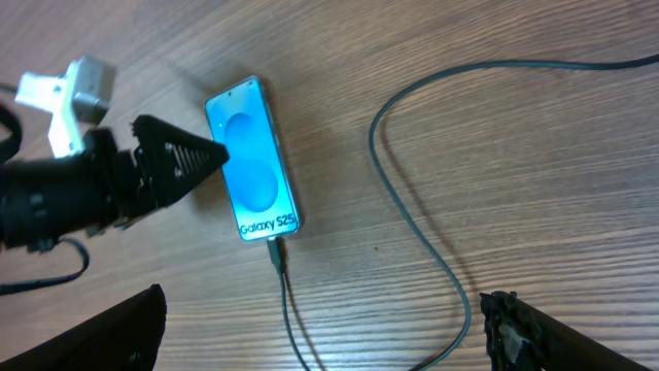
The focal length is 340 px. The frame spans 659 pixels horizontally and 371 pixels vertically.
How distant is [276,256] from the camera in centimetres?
31.9

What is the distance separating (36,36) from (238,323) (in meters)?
0.45

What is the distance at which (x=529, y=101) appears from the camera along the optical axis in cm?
22.8

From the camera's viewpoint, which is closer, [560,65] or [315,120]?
[560,65]

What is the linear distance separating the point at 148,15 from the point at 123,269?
0.30 meters

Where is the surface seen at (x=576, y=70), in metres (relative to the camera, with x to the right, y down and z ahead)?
(0.163, -0.074, 0.216)

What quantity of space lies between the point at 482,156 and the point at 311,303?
0.20m

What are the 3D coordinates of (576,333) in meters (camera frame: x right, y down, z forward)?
(0.051, 0.031, 0.068)

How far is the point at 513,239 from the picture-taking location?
0.794 feet

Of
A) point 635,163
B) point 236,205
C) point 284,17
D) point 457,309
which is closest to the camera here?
point 635,163

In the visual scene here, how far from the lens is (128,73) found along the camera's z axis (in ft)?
1.23

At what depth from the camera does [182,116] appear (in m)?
0.35

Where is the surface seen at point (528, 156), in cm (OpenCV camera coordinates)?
(14.2, -2.0, 23.2)

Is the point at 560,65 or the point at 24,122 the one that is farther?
the point at 24,122

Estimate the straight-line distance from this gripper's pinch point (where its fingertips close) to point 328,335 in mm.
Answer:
241

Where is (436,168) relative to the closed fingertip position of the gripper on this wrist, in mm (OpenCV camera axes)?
(85, -47, 162)

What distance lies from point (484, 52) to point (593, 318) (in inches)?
7.89

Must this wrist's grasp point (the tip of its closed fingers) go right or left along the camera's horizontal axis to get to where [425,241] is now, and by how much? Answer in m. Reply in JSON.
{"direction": "right", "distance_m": 0.079}

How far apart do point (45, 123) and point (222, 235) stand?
31.9 centimetres

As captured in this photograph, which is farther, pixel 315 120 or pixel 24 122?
pixel 24 122

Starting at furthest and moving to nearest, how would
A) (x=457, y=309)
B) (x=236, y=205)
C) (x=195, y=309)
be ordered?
1. (x=195, y=309)
2. (x=236, y=205)
3. (x=457, y=309)

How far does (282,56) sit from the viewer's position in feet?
0.97

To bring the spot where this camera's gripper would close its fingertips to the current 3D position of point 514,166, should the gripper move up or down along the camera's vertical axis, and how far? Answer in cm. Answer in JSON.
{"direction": "up", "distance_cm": 4.8}

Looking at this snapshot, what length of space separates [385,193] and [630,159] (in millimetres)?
160

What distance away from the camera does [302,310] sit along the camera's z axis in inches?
12.59

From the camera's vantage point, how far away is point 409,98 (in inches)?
10.19

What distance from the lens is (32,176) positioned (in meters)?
0.21
